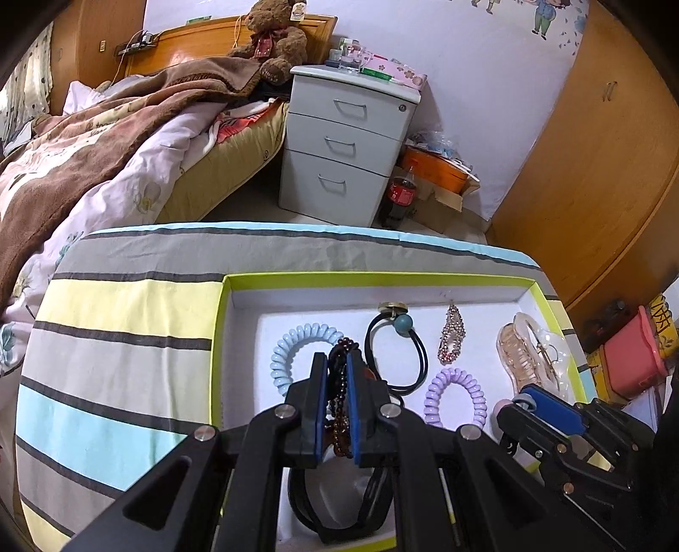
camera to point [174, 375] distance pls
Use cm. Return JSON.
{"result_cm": 12.6}
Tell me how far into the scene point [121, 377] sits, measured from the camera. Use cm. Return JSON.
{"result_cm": 11.4}
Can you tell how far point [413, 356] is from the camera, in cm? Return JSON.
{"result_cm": 16.7}
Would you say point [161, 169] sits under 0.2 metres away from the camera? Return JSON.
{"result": false}
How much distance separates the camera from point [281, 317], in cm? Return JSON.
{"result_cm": 16.5}
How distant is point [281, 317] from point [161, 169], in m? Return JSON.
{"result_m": 0.418}
